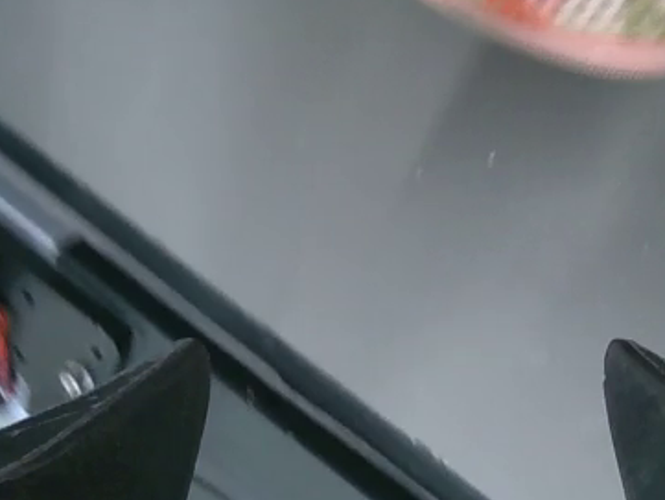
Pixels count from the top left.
From where the picture was taken, point (6,349) is about 14 inches away.
By my estimate, point (100,416) is 4 inches from the camera.
Measured from the camera, point (258,473) is 12 inches away.
